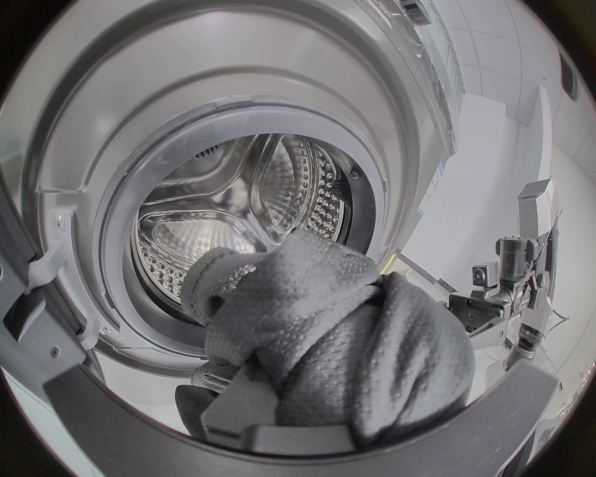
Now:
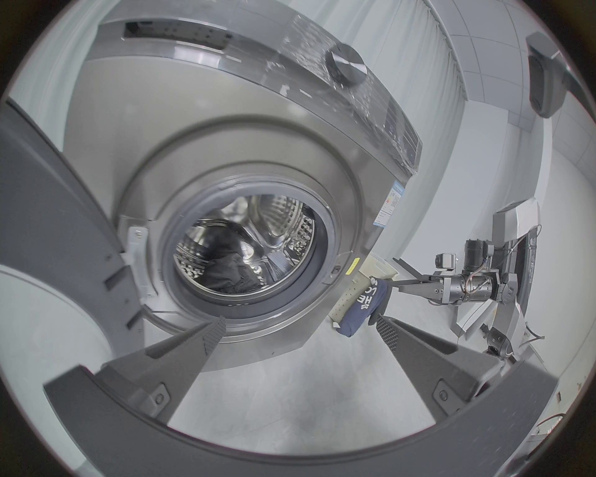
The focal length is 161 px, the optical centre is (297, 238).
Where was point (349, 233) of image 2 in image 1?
[394, 220]
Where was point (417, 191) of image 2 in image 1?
hidden
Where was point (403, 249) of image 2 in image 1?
[404, 244]
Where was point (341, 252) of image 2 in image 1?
[380, 248]
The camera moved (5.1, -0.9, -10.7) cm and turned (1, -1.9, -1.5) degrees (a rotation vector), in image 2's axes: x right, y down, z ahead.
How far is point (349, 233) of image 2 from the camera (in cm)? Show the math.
Same point in image 1: (394, 220)
Lens distortion: too large to triangulate
Depth by eye ≈ 33.3 cm
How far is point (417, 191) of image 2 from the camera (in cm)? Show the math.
Same point in image 1: hidden, so can't triangulate
Depth by eye ≈ 147.5 cm
